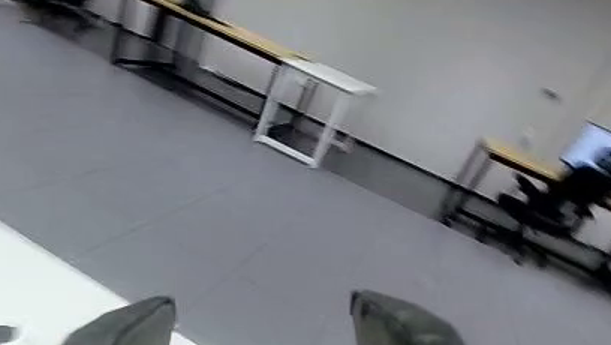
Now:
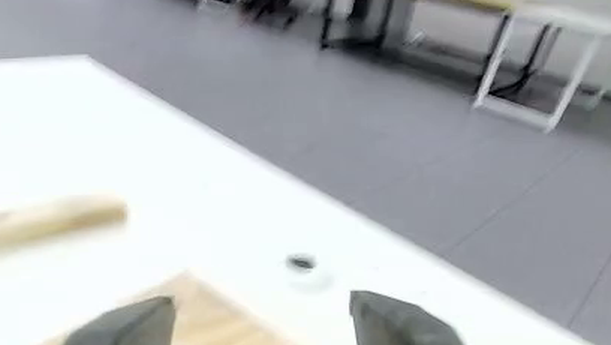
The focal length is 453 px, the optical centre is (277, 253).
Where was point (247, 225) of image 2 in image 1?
out of view
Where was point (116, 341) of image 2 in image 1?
on the gripper
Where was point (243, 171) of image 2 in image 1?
out of view
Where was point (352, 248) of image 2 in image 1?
[68, 308]
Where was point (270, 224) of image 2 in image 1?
out of view
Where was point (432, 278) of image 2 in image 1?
hidden
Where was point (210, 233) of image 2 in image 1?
out of view
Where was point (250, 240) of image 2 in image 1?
out of view
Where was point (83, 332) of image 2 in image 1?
on the gripper
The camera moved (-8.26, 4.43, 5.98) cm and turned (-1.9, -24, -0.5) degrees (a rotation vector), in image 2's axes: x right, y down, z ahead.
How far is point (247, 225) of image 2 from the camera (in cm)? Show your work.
In image 1: out of view, so can't triangulate
Depth by eye ≈ 47.4 cm
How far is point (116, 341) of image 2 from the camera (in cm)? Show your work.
In image 1: it moves with the camera, so can't triangulate
Depth by eye ≈ 7.2 cm
